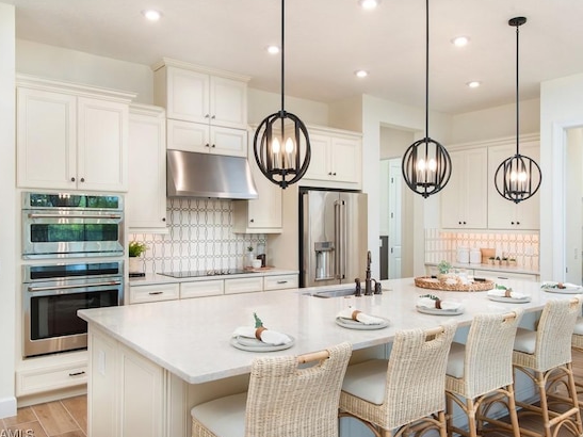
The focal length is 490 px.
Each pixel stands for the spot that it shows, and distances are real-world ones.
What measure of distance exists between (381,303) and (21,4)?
3.22 meters

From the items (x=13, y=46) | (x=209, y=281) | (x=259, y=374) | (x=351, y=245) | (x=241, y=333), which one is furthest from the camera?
(x=351, y=245)

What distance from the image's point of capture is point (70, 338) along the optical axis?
3.81 meters

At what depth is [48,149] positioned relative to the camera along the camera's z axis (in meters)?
3.73

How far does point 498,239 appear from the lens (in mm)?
6319

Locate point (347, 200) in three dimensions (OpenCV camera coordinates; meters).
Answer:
(0.64, -0.20, 5.50)

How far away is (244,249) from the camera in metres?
5.47

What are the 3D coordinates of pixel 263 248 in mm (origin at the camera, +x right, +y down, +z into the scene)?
(-318, 350, 5608)

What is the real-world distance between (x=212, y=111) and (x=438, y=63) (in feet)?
7.34

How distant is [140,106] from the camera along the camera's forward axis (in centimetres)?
435

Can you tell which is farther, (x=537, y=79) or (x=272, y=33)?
(x=537, y=79)

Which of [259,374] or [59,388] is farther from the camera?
[59,388]

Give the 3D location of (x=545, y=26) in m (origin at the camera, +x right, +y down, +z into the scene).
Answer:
(1.97, -1.50, 3.75)

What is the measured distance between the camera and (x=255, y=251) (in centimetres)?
554

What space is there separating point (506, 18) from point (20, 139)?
146 inches

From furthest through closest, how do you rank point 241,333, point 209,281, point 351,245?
1. point 351,245
2. point 209,281
3. point 241,333

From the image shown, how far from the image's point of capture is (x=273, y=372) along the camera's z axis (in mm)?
1608

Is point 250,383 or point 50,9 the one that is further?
point 50,9

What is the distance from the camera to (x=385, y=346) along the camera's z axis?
280 cm

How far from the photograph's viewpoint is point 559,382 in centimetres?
389

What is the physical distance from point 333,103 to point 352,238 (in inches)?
71.3

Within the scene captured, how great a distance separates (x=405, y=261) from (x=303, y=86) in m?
3.64

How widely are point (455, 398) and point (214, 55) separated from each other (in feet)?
11.5
